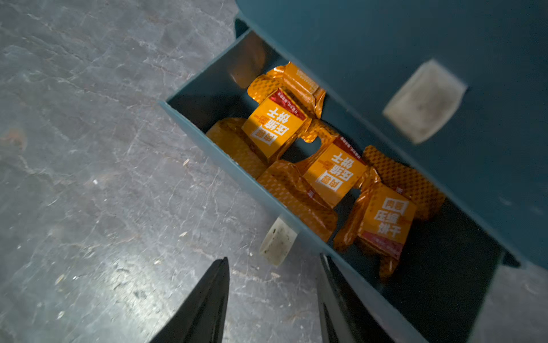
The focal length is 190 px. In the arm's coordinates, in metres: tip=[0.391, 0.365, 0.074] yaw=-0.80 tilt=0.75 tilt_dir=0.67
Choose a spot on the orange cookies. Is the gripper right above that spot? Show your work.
Orange cookies: at (276, 125)
Going straight down, the gripper lands at: (263, 256)
Offset right in the image ≈ 0.007 m
Offset up in the image ≈ 0.093 m
Image right, in the arm's axes = (cos(yaw), sin(yaw)) = (cos(-0.80), sin(-0.80)) = (0.697, -0.717)
Image up, in the arm's axes = (-sin(yaw), cos(yaw)) = (0.717, 0.697)
Move = offset right × image right + offset up × image up = 0.007 × (0.697, -0.717) + 0.093 × (0.717, 0.697) = (0.072, 0.060) m
Goal = tip + move = (0.391, 0.365) + (0.072, 0.060) = (0.463, 0.425) m
Length of the move = √(0.072² + 0.060²) = 0.094 m
Lined up (within 0.02 m)? 0.094 ≥ 0.02, so no
